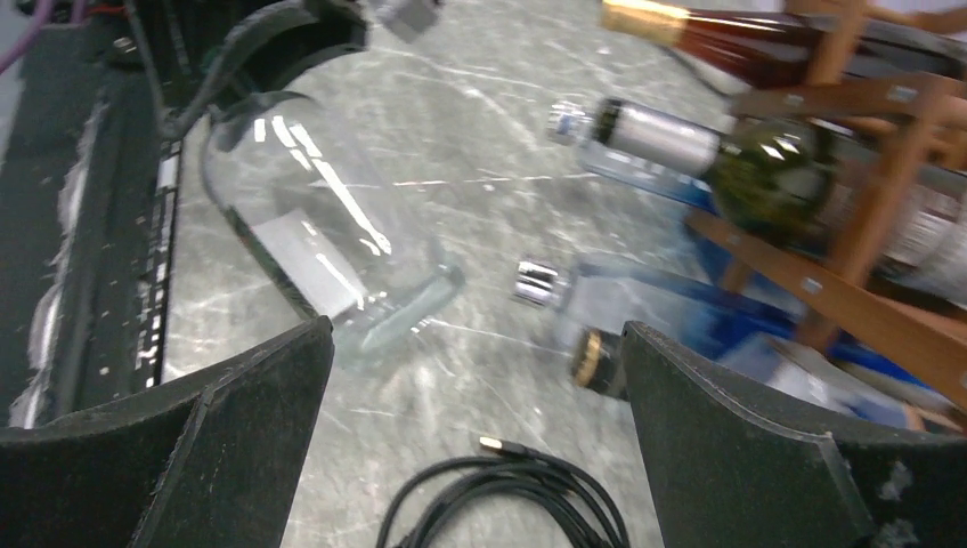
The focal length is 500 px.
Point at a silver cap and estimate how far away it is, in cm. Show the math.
Position in the image: (535, 274)
Edge pixels: (532, 303), (539, 262)
Apparent size = sqrt((539 - 532)^2 + (303 - 262)^2) = 42 px
Real size: about 2.6 cm
Distance = focal length * real size / apparent size = 500 * 2.6 / 42 = 31.0 cm
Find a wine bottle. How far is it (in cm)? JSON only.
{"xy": [756, 45], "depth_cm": 37.8}
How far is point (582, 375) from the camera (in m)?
0.22
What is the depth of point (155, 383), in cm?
32.4
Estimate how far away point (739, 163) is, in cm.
29.2
